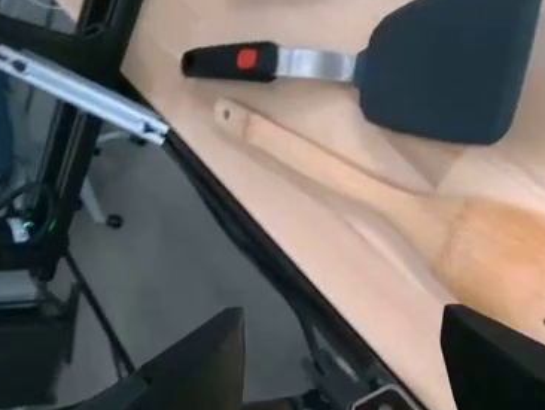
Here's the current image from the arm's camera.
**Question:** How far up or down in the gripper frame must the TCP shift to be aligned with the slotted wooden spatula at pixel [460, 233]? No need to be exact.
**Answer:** Down by 1 inch.

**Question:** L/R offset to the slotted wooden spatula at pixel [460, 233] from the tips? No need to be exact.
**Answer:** Right by 3 inches.

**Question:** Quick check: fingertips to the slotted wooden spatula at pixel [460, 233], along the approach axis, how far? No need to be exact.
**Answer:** Approx. 6 inches.

